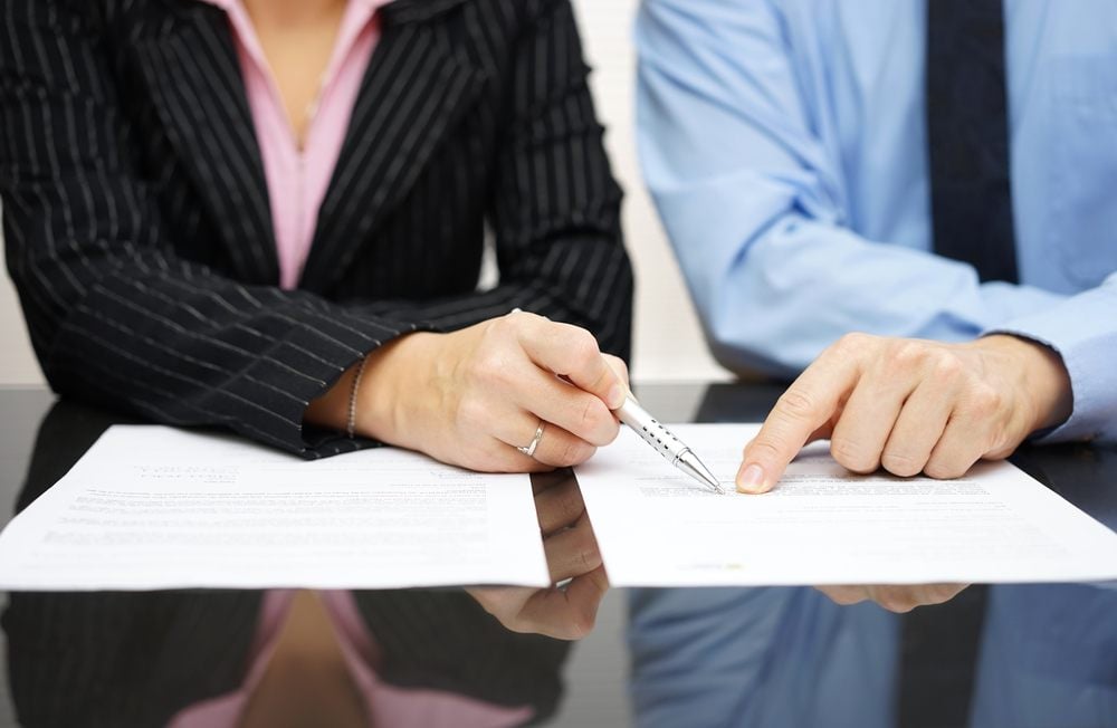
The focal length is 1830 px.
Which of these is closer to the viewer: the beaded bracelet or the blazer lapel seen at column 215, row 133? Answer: The beaded bracelet
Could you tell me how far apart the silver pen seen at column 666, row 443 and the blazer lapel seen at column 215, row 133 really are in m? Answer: 0.372 m
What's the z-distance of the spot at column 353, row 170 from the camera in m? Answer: 0.983 m
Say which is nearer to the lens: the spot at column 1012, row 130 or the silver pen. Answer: The silver pen
